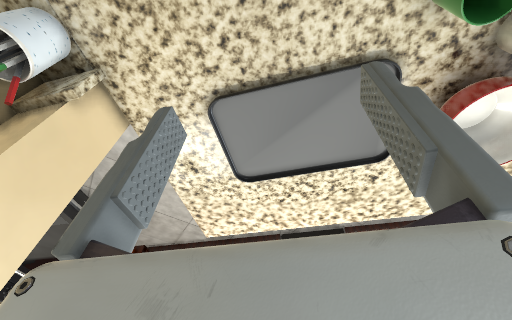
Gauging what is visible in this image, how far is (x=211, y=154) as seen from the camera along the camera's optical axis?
2.138ft

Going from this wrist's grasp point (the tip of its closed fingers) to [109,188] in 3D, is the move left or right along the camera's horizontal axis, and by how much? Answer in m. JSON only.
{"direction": "left", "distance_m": 0.061}

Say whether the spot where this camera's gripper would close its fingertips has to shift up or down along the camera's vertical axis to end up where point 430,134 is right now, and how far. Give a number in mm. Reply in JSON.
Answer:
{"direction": "down", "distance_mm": 24}

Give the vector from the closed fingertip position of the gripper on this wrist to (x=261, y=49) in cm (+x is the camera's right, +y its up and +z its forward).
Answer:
(0.6, 17.9, 33.2)

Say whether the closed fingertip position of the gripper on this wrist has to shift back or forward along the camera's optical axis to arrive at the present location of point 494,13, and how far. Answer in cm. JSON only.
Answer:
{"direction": "forward", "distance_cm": 20.1}

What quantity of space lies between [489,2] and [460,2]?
0.242ft

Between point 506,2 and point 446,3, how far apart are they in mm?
68

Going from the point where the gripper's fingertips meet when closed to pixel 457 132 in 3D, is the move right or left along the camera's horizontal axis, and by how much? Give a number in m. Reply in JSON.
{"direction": "right", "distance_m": 0.056}

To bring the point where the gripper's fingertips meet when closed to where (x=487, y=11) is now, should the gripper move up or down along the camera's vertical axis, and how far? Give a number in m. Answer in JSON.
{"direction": "up", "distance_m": 0.179}

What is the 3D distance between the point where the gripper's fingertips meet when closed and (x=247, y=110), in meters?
0.42

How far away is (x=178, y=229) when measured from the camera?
2.53 m

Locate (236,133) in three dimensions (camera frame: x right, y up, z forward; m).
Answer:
(-0.047, 0.064, 0.600)

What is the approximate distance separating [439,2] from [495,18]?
0.08m

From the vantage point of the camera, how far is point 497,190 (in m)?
0.06

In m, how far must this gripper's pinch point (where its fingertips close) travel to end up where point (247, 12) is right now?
0.37

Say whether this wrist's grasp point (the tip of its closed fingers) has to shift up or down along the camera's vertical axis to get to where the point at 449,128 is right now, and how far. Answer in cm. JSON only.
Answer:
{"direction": "down", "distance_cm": 2.2}

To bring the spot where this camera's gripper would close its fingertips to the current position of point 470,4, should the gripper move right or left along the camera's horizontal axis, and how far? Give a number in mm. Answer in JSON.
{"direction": "right", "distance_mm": 323}

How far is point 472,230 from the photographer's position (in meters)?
0.04

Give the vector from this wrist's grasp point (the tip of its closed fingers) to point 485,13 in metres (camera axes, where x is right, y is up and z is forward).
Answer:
(0.321, 0.176, 0.210)

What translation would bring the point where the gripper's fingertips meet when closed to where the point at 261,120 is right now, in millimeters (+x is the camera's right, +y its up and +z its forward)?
(8, 59, 430)
